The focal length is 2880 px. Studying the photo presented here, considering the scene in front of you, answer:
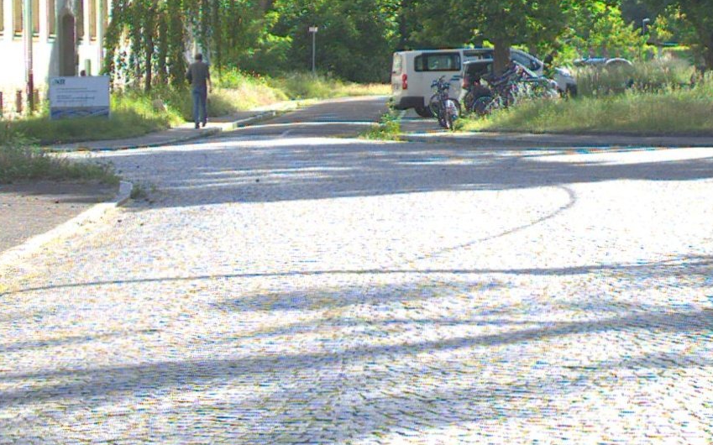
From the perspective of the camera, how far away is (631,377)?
13450 mm

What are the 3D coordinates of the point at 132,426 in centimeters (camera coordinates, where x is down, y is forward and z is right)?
(84, 1200, -93)

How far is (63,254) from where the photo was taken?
2443 centimetres

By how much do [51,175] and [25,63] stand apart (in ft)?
112

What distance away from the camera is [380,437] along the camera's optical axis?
37.7 ft

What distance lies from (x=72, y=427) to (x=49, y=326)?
4.92 m

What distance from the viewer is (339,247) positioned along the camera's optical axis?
2312 centimetres

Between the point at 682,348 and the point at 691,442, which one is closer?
the point at 691,442

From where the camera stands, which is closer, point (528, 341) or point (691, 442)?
point (691, 442)

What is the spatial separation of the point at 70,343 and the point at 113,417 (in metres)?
3.50

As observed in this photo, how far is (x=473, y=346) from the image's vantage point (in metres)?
15.1

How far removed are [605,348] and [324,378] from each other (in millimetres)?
1970

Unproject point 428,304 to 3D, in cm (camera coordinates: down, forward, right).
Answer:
(49, 1759, 44)

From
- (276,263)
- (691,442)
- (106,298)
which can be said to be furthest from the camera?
(276,263)

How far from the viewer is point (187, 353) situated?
15021 millimetres

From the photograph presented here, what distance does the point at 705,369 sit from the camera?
13812 millimetres

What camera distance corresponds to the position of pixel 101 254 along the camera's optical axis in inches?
931

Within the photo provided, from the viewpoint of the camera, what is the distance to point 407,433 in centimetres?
1154

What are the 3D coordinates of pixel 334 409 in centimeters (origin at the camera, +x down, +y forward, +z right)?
(81, 1254, -9)

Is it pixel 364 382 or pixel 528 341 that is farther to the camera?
pixel 528 341

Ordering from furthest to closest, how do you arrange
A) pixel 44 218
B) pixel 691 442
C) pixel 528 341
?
1. pixel 44 218
2. pixel 528 341
3. pixel 691 442

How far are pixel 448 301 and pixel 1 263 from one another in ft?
19.7

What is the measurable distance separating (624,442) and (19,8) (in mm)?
56567
